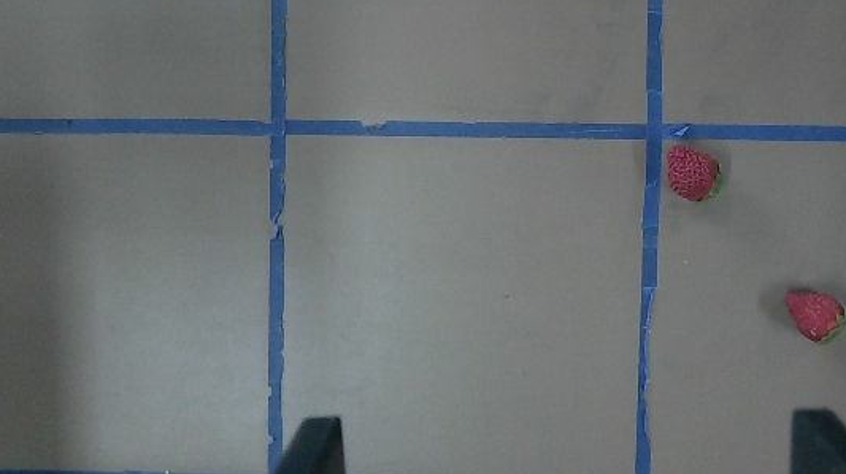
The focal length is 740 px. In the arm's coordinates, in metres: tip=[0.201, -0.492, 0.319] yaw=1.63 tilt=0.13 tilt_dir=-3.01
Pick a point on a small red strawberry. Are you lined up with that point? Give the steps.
Small red strawberry: pixel (819, 314)
Where the gripper would land: (537, 264)
Gap right in the image ~ 0.172 m
Gap up in the image ~ -0.031 m
Image right, in the arm's axes = (cos(yaw), sin(yaw)) = (cos(1.63), sin(1.63)) = (-0.059, 0.998)
Image up, in the arm's axes = (-sin(yaw), cos(yaw)) = (-0.998, -0.059)
Move = gap right * image right + gap up * image up = 0.172 * (-0.059, 0.998) + (-0.031) * (-0.998, -0.059) = (0.021, 0.173) m
New position = tip + move = (0.201, -0.492) + (0.021, 0.173) = (0.222, -0.319) m
Distance to move = sqrt(0.021**2 + 0.173**2) = 0.174 m
Lined up (within 0.02 m)? 0.174 >= 0.02, so no
